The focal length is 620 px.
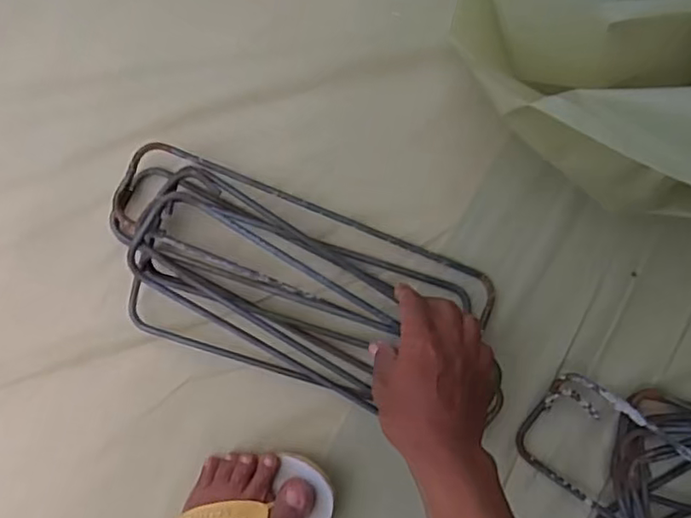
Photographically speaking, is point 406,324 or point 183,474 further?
point 183,474

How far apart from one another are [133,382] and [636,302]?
0.490m

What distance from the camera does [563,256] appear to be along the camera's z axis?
572 millimetres

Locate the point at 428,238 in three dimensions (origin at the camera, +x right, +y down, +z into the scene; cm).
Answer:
(7.8, -1.9, 57.3)

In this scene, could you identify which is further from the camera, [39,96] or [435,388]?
[39,96]

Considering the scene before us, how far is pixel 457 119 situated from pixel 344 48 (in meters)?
0.123

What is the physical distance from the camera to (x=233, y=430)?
60.4 cm

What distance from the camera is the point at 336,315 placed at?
1.808 ft

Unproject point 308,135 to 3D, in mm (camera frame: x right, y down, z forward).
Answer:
(-34, -117, 586)

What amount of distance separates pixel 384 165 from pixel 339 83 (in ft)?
0.284

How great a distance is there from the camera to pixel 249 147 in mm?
596

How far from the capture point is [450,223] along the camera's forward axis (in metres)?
0.571

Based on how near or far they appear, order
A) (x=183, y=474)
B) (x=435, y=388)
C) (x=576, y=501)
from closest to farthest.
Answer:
(x=435, y=388) → (x=576, y=501) → (x=183, y=474)

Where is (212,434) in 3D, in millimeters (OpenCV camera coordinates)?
(-129, 170, 610)

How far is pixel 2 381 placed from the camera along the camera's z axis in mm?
626

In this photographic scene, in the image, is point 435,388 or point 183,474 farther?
point 183,474

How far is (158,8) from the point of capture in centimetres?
60.0

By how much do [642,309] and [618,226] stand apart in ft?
0.271

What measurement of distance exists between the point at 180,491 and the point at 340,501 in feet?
0.530

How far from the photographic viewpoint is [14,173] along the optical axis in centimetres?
60.0

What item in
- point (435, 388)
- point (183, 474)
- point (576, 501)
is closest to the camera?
point (435, 388)

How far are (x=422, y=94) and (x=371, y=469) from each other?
38.3 centimetres

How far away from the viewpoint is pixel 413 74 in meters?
0.547
